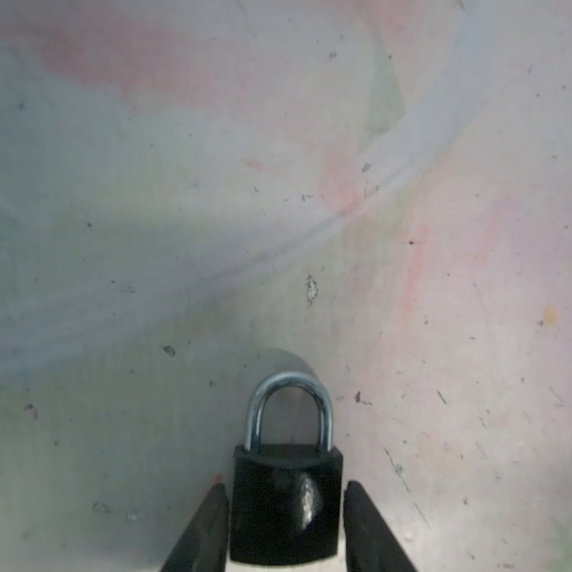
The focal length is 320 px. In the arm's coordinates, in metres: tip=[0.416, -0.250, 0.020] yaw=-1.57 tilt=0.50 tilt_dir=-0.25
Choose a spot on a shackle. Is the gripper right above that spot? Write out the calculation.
Shackle: pixel (281, 380)
Spot straight below the gripper: (280, 498)
Error right in the image ≈ 0.002 m
Error up in the image ≈ 0.031 m
Image right, in the arm's axes = (cos(yaw), sin(yaw)) = (cos(-1.57), sin(-1.57)) = (0.001, -1.000)
Image up, in the arm's axes = (-sin(yaw), cos(yaw)) = (1.000, 0.001)
Move = error right × image right + error up × image up = 0.002 × (0.001, -1.000) + 0.031 × (1.000, 0.001) = (0.031, -0.002) m
Goal = tip + move = (0.416, -0.250) + (0.031, -0.002) = (0.447, -0.252) m
Length of the move = √(0.031² + (-0.002)²) = 0.031 m
Lined up (within 0.02 m)? 0.031 ≥ 0.02, so no
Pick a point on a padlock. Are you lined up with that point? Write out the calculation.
Padlock: pixel (287, 483)
Spot straight below the gripper: (280, 498)
Error right in the image ≈ 0.002 m
Error up in the image ≈ 0.005 m
Image right, in the arm's axes = (cos(yaw), sin(yaw)) = (cos(-1.57), sin(-1.57)) = (0.001, -1.000)
Image up, in the arm's axes = (-sin(yaw), cos(yaw)) = (1.000, 0.001)
Move = error right × image right + error up × image up = 0.002 × (0.001, -1.000) + 0.005 × (1.000, 0.001) = (0.005, -0.002) m
Goal = tip + move = (0.416, -0.250) + (0.005, -0.002) = (0.421, -0.252) m
Length of the move = √(0.005² + (-0.002)²) = 0.005 m
Lined up (within 0.02 m)? 0.005 < 0.02, so yes
